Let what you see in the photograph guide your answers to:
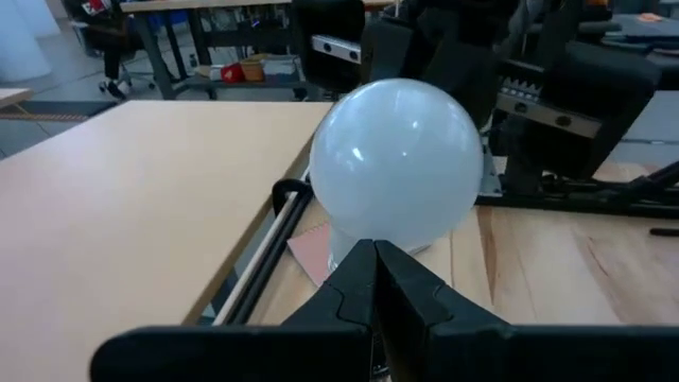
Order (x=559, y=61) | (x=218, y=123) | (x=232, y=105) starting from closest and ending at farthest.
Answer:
(x=559, y=61)
(x=218, y=123)
(x=232, y=105)

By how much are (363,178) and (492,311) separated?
1.179 ft

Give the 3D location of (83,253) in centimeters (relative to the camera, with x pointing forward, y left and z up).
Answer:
(52.5, 40.0, -9.1)

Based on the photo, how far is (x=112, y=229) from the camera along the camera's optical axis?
0.569m

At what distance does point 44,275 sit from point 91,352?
193mm

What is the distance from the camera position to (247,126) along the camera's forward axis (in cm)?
90.3

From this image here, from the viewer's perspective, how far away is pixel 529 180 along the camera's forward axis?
0.552 m

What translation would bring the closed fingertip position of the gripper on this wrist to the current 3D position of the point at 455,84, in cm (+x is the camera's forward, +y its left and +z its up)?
(4.8, -4.2, 6.9)

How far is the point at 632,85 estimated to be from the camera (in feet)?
0.447

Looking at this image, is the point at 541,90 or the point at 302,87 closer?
the point at 541,90

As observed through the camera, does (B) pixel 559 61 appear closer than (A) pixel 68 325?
Yes

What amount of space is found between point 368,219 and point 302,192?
19.71 inches

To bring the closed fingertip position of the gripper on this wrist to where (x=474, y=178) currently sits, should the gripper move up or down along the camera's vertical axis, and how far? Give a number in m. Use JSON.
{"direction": "up", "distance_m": 0.025}

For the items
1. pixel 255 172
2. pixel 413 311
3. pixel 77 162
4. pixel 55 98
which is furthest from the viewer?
pixel 55 98

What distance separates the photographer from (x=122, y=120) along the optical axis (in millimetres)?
1004

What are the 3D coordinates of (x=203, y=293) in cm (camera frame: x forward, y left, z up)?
(44.8, 18.3, -13.0)

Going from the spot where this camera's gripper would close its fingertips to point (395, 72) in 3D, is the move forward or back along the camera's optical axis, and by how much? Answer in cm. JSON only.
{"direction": "forward", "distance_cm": 6.0}

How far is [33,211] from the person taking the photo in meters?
0.628

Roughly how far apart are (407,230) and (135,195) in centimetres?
67.8

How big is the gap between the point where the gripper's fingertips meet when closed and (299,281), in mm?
372

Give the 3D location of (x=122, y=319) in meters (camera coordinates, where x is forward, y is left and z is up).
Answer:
(0.419, 0.271, -0.155)

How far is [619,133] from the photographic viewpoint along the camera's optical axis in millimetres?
150

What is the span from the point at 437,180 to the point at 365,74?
91 mm

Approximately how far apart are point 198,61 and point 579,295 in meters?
3.095

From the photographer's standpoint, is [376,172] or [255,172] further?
[255,172]

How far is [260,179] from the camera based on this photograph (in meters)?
0.677

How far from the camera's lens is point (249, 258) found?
521mm
